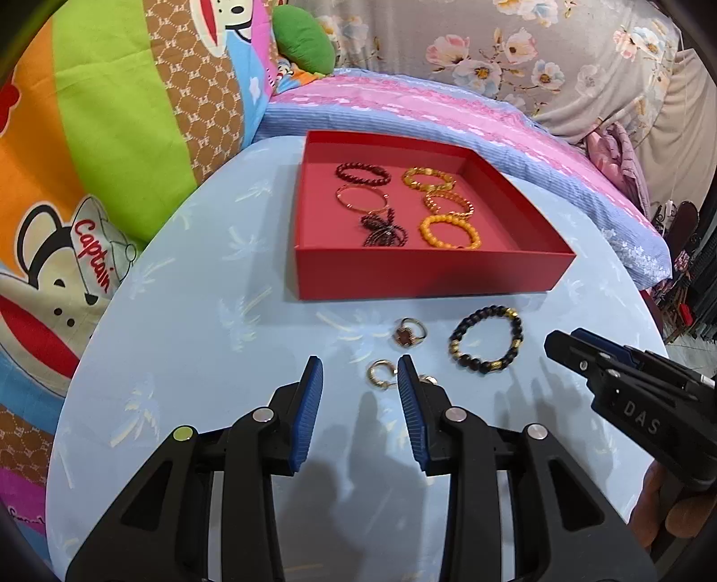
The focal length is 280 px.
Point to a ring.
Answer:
(409,332)

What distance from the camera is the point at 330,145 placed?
1.057 ft

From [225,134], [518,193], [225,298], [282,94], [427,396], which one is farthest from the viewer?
[282,94]

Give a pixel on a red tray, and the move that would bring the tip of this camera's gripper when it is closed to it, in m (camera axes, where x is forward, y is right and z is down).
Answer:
[422,274], offset (0.053, 0.044, -0.046)

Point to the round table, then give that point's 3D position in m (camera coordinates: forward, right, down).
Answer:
[201, 359], at (0.153, -0.100, 0.044)

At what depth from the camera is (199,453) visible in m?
0.061

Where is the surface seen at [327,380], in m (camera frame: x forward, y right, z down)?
(0.158, -0.018, 0.053)

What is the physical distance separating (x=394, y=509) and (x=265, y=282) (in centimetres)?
17.6

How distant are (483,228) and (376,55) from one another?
43.46 inches

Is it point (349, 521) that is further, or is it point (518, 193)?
point (518, 193)

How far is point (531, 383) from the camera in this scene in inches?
6.59

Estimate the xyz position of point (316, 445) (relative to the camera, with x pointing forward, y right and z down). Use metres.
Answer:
(0.132, -0.023, 0.084)

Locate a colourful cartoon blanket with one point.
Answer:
[90,156]

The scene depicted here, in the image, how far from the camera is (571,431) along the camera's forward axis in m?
0.141

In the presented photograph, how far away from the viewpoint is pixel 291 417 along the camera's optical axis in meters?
0.078

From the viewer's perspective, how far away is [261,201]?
269 mm

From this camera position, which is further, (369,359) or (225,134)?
(225,134)

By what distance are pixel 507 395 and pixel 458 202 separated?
0.238m

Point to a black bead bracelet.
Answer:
(486, 339)

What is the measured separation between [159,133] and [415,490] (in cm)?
38.0

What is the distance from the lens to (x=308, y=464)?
125 millimetres

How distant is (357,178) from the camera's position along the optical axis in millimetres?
309
